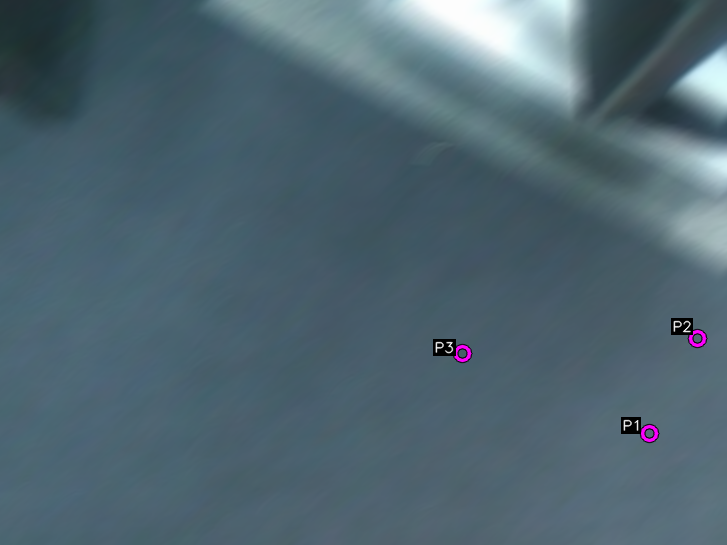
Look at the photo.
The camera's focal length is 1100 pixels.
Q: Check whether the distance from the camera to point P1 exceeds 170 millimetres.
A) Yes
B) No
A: A
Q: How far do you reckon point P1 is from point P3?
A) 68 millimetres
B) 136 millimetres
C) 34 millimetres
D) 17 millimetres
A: A
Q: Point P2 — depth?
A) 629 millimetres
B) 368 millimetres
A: B
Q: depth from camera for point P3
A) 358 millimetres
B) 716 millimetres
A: A
